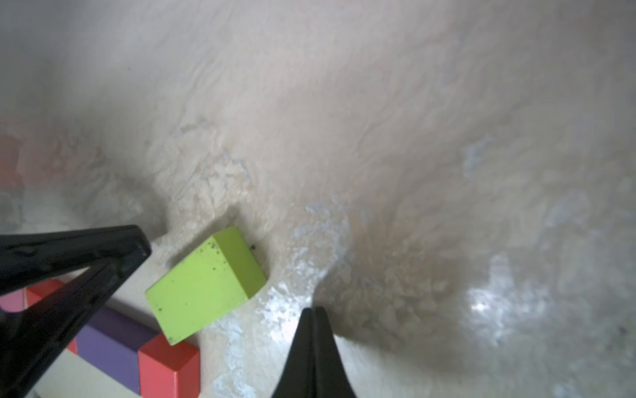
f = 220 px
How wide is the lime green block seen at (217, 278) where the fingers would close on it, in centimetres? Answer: Roughly 2.9 centimetres.
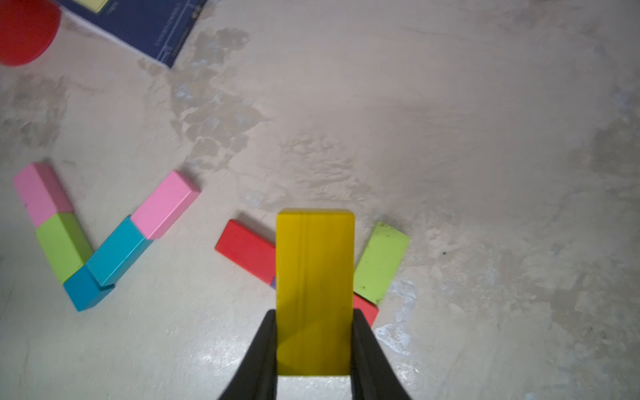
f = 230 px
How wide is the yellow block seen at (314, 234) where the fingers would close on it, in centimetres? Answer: Roughly 2.9 centimetres.
